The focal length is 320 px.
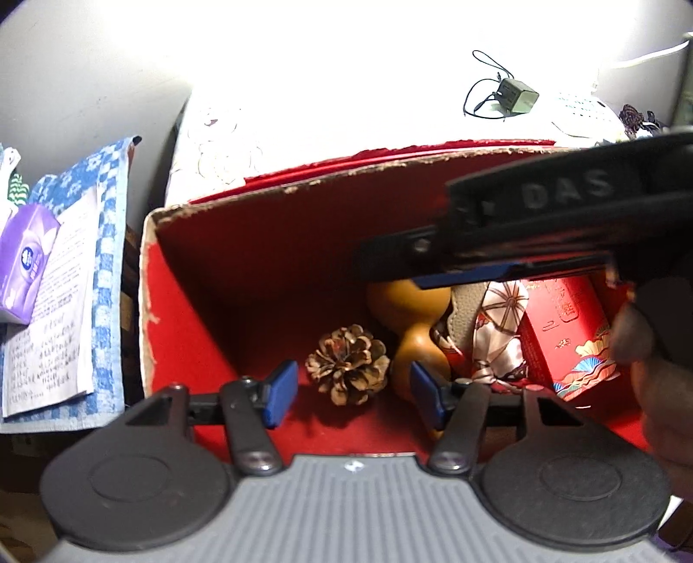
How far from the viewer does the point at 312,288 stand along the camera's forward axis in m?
0.23

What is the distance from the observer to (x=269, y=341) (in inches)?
8.99

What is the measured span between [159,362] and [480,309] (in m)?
0.18

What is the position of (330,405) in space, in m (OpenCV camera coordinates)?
(-0.019, 0.080, 0.212)

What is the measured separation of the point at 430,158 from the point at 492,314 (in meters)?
0.11

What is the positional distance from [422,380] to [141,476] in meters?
0.10

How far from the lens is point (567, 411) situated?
7.3 centimetres

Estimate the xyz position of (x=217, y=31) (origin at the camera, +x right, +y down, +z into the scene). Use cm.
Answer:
(-21.5, -39.3, 34.0)

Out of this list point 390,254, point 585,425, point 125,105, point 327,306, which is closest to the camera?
point 585,425

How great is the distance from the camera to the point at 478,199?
7.4cm

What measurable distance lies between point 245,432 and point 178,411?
2.3 centimetres

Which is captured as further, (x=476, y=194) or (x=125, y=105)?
(x=125, y=105)

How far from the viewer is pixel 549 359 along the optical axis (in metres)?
0.19

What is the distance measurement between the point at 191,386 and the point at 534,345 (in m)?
0.21

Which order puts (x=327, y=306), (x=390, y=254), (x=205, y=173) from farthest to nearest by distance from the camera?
(x=205, y=173) > (x=327, y=306) > (x=390, y=254)

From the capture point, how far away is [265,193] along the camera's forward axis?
5.30 inches

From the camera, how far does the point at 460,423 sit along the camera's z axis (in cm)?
7.7

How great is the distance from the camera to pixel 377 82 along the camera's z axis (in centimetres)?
39.8

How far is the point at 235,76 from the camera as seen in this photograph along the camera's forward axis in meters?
0.41

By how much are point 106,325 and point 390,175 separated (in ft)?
1.00

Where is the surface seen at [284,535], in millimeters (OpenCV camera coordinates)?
(-12, 38, 38)

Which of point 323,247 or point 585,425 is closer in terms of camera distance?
point 585,425
